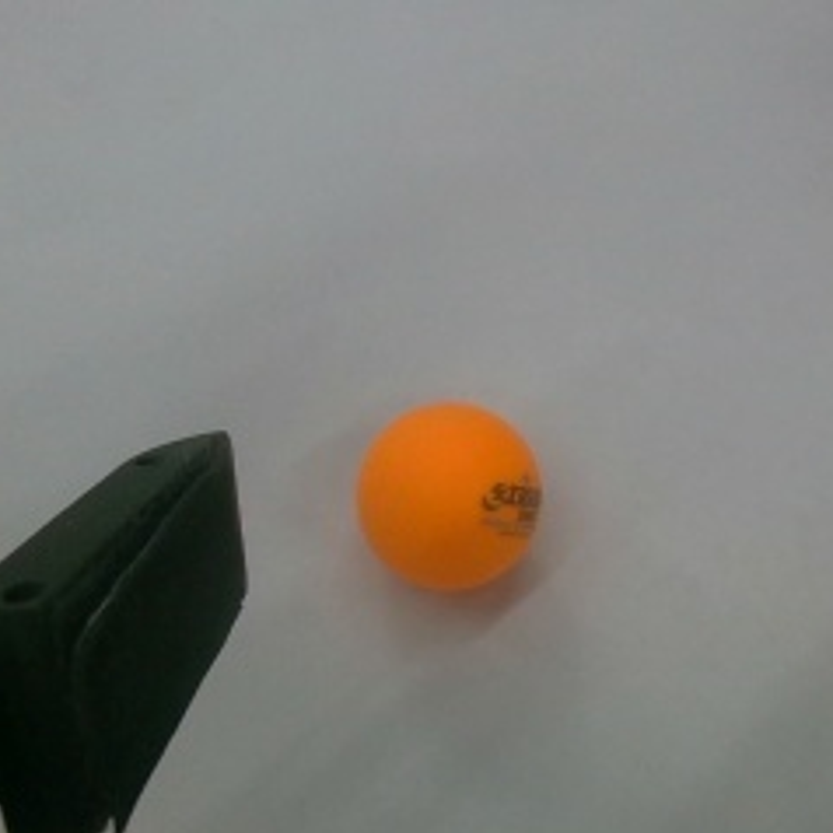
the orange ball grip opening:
3.7 cm
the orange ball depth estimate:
14.8 cm
